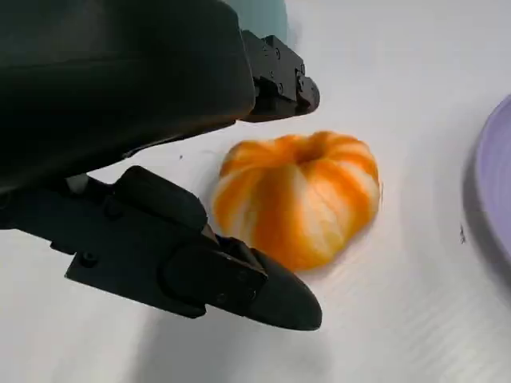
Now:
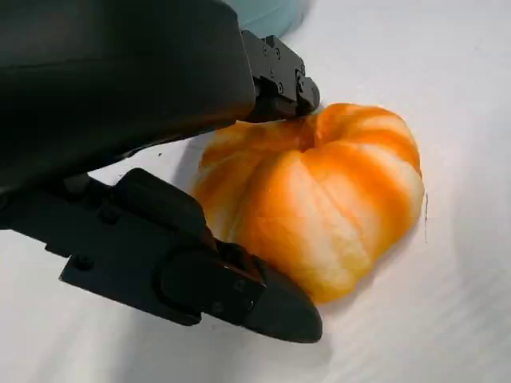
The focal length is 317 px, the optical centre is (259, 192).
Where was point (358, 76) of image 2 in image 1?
[333, 106]
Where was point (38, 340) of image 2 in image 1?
[98, 298]
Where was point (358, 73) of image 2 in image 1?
[332, 104]
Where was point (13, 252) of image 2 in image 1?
hidden
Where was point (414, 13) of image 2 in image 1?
[369, 64]
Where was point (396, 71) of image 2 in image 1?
[358, 103]
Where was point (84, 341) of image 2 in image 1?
hidden
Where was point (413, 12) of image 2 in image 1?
[368, 63]
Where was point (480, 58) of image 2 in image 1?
[411, 97]
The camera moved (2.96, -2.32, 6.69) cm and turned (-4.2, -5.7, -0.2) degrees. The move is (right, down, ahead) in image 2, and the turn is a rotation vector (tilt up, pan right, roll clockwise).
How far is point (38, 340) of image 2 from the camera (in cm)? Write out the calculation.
In image 1: (98, 298)
Lens distortion: small
Without the rotation = (98, 298) rotated by (4.2, 5.7, 0.2) degrees = (138, 268)
Parallax in x = 138 − 38 = 100 px
Pixels from centre = 138 − 259 = -121 px
Depth = (focal length × move right − pixels from centre × move ahead) / parallax = (317 × 2.96 − (-121) × 6.69) / 100 = (938.32 − (-809.49)) / 100 = 1747.81 / 100 = 17.5 cm
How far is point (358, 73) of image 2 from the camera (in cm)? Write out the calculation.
In image 1: (332, 104)
Lens distortion: small
Without the rotation = (332, 104) rotated by (4.2, 5.7, 0.2) degrees = (369, 76)
Parallax in x = 369 − 358 = 11 px
Pixels from centre = 369 − 259 = 110 px
Depth = (focal length × move right − pixels from centre × move ahead) / parallax = (317 × 2.96 − 110 × 6.69) / 11 = (938.32 − 735.9) / 11 = 202.42 / 11 = 18.4 cm
